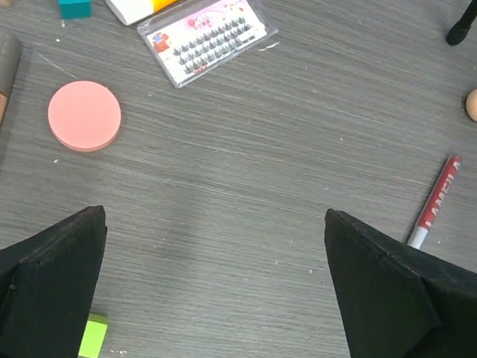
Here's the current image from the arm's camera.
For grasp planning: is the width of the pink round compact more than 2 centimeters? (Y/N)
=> Y
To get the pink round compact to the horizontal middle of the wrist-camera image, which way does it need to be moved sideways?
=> Right
